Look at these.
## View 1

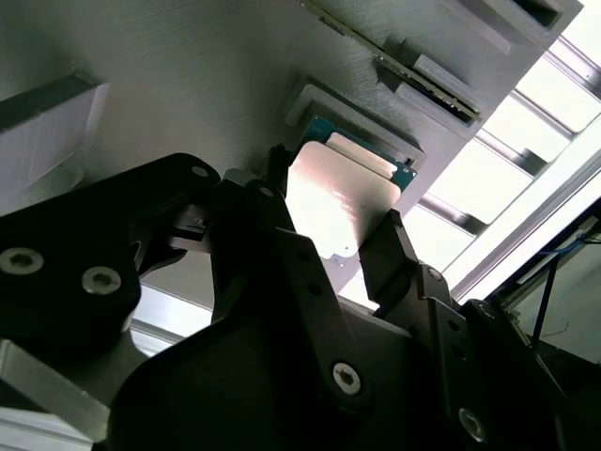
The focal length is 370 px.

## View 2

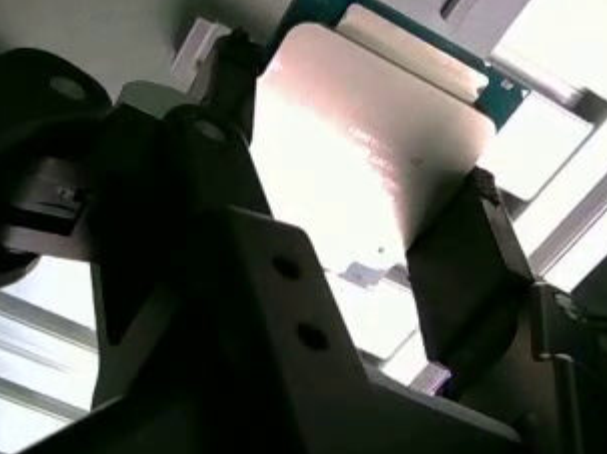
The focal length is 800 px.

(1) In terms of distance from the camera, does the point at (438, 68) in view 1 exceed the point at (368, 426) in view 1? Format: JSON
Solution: {"result": true}
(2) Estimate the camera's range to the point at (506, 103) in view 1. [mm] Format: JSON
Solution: {"result_mm": 157}
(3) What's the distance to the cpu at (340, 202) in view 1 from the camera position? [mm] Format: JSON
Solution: {"result_mm": 148}
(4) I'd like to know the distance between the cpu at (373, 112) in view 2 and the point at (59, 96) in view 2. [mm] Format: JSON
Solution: {"result_mm": 60}
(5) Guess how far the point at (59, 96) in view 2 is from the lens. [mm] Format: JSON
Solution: {"result_mm": 109}
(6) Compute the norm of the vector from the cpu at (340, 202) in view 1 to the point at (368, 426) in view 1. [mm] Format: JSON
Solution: {"result_mm": 94}
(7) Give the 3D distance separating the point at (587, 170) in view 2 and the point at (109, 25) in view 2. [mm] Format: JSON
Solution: {"result_mm": 149}
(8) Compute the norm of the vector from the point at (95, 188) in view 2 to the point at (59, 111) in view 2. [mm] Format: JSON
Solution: {"result_mm": 14}
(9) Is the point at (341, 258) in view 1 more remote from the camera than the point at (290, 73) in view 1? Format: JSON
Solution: {"result": true}
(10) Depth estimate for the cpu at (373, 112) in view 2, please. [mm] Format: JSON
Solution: {"result_mm": 146}
